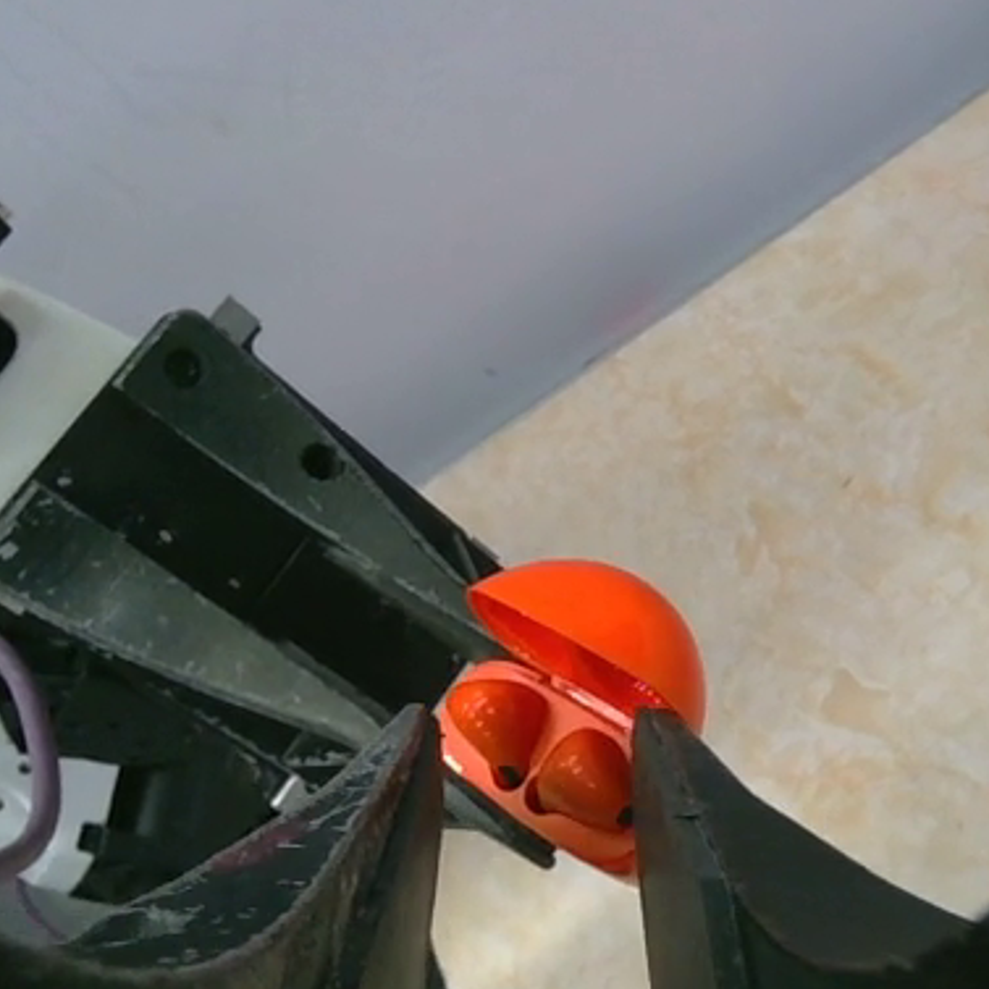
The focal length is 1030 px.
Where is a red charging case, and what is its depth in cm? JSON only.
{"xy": [533, 722], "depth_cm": 16.2}
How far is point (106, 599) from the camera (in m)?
0.19
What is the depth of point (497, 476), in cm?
69.7
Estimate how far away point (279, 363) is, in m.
0.70
